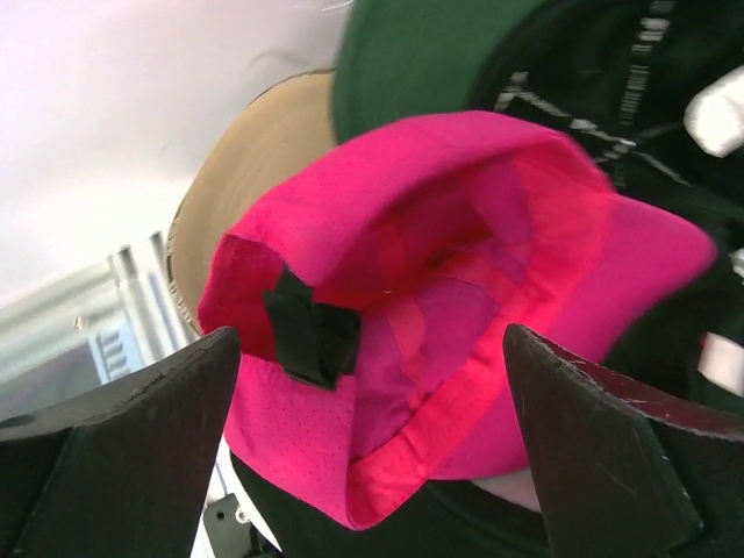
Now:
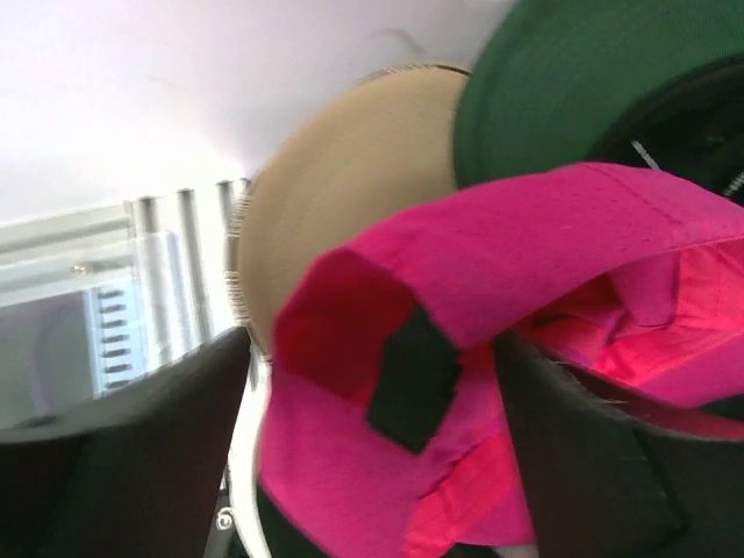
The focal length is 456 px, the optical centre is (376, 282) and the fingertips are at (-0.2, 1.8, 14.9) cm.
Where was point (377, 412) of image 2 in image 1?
[284, 359]
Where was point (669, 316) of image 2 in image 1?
[527, 231]
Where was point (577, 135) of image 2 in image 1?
[446, 99]
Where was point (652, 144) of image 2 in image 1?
[541, 90]
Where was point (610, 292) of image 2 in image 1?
[483, 220]
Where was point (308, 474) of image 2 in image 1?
[259, 432]
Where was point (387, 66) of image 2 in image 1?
[271, 84]
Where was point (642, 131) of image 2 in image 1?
[506, 82]
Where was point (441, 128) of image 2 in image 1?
[324, 123]
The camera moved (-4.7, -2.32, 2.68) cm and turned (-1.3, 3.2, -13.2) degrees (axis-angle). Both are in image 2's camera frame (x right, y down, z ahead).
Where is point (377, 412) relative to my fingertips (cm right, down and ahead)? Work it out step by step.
Same point in image 1: (284, 359)
Lens distortion: small
With the camera's turn undone = (284, 359) rotated by (1.3, -3.2, 13.2) degrees = (243, 323)
Parallax in x = 243 − 377 = -134 px
Pixels from centre = 243 − 376 = -133 px
Depth = (focal length × move right − pixels from centre × move ahead) ÷ parallax = (456 × (-4.7) − (-133) × 2.68) ÷ (-134) = (-2143.2 − (-356.44)) ÷ (-134) = -1786.76 ÷ (-134) = 13.3 cm
Right of the camera = (x − centre x) × depth ÷ focal length = (377 − 376) × 13.3 ÷ 456 = 0.0 cm
Down from the camera = (y − centre y) × depth ÷ focal length = (412 − 282) × 13.3 ÷ 456 = 3.8 cm
Offset = (right, down, depth) − fingertips = (0.0, 3.8, 13.3) − (-0.2, 1.8, 14.9) = (0.2, 2.0, -1.6) cm
Between the fingers? maybe
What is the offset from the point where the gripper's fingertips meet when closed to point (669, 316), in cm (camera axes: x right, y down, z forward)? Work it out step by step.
Same point in image 1: (527, 231)
Lens distortion: small
With the camera's turn undone = (527, 231) rotated by (1.3, -3.2, 13.2) degrees = (508, 254)
Parallax in x = 508 − 669 = -161 px
Pixels from centre = 508 − 376 = 132 px
Depth = (focal length × move right − pixels from centre × move ahead) ÷ parallax = (456 × (-4.7) − 132 × 2.68) ÷ (-161) = (-2143.2 − 353.76) ÷ (-161) = -2496.96 ÷ (-161) = 15.5 cm
Right of the camera = (x − centre x) × depth ÷ focal length = (669 − 376) × 15.5 ÷ 456 = 10.0 cm
Down from the camera = (y − centre y) × depth ÷ focal length = (316 − 282) × 15.5 ÷ 456 = 1.2 cm
Offset = (right, down, depth) − fingertips = (10.0, 1.2, 15.5) − (-0.2, 1.8, 14.9) = (10.2, -0.6, 0.6) cm
Between the fingers? no
